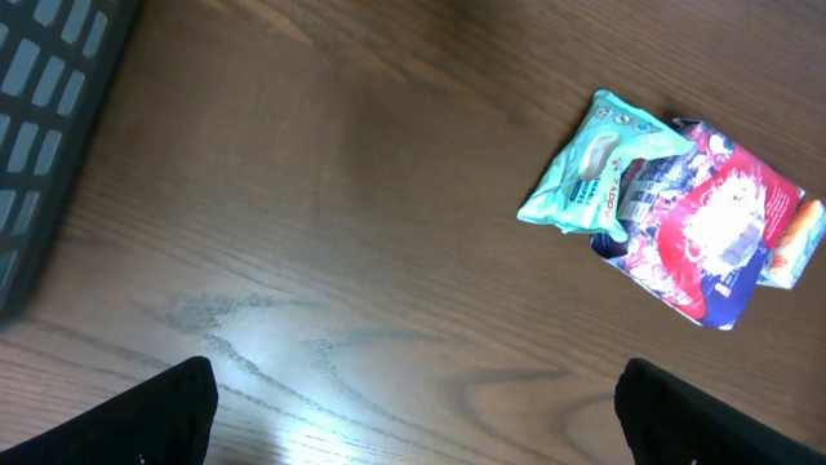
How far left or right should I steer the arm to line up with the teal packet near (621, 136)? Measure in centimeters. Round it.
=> 15 centimetres right, more or less.
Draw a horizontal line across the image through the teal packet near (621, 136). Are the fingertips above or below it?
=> In the image, the fingertips are below the teal packet near (621, 136).
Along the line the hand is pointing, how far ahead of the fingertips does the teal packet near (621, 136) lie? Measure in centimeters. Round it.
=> Something like 24 centimetres.
